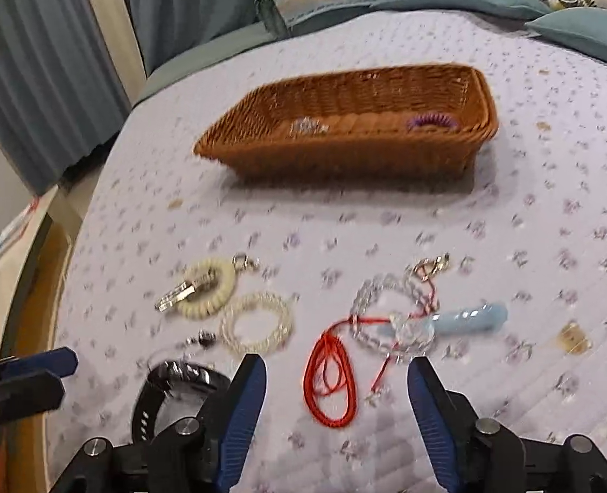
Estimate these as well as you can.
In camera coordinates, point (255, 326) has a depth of 22 cm.
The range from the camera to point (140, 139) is 63 cm.
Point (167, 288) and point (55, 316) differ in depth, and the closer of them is point (167, 288).
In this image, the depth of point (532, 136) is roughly 28 cm.
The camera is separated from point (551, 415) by 11 cm.
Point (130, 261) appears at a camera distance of 31 cm.
